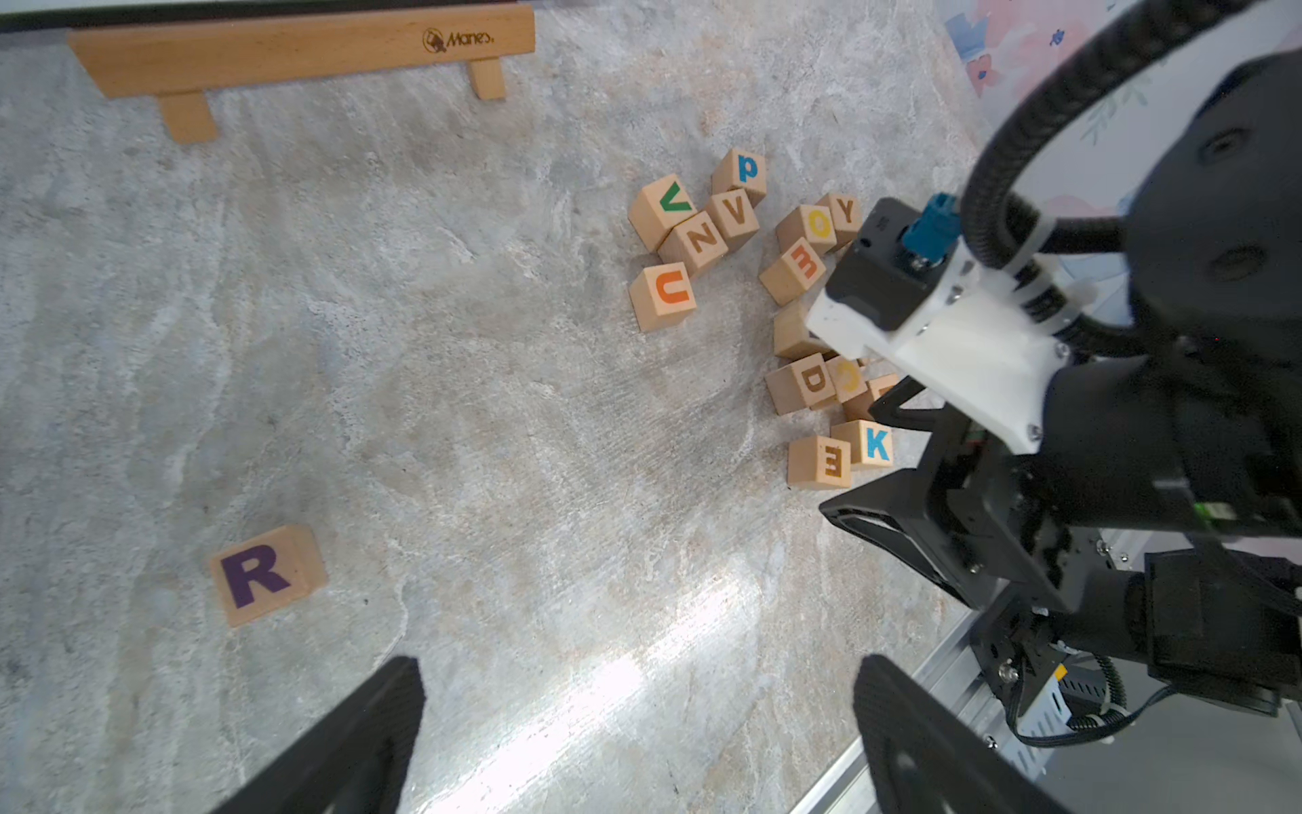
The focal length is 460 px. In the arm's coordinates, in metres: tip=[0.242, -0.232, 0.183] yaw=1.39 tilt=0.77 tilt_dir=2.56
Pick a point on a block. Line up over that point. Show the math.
Block: pixel (268, 572)
Where the gripper would land: (531, 582)
Error right in the picture ≈ -0.113 m
Error up in the picture ≈ 0.011 m
Picture right, in the arm's axes = (cos(yaw), sin(yaw)) = (cos(1.39), sin(1.39)) = (0.180, 0.984)
Picture up, in the arm's axes = (-sin(yaw), cos(yaw)) = (-0.984, 0.180)
Move = error right · picture right + error up · picture up = -0.113 · (0.180, 0.984) + 0.011 · (-0.984, 0.180) = (-0.031, -0.109) m
Target = tip + move = (0.242, -0.232) + (-0.031, -0.109) = (0.211, -0.341) m
Distance to move = √((-0.031)² + (-0.109)²) = 0.113 m
Lined up before moving (within 0.02 m)? 0.113 ≥ 0.02, so no
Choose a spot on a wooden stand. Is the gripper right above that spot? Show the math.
Wooden stand: pixel (173, 60)
Where the gripper would land: (531, 582)
Error right in the picture ≈ -0.164 m
Error up in the picture ≈ 0.205 m
Picture right, in the arm's axes = (cos(yaw), sin(yaw)) = (cos(1.39), sin(1.39)) = (0.180, 0.984)
Picture up, in the arm's axes = (-sin(yaw), cos(yaw)) = (-0.984, 0.180)
Move = error right · picture right + error up · picture up = -0.164 · (0.180, 0.984) + 0.205 · (-0.984, 0.180) = (-0.231, -0.124) m
Target = tip + move = (0.242, -0.232) + (-0.231, -0.124) = (0.011, -0.356) m
Distance to move = √((-0.231)² + (-0.124)²) = 0.262 m
Lined up (within 0.02 m)? 0.262 ≥ 0.02, so no
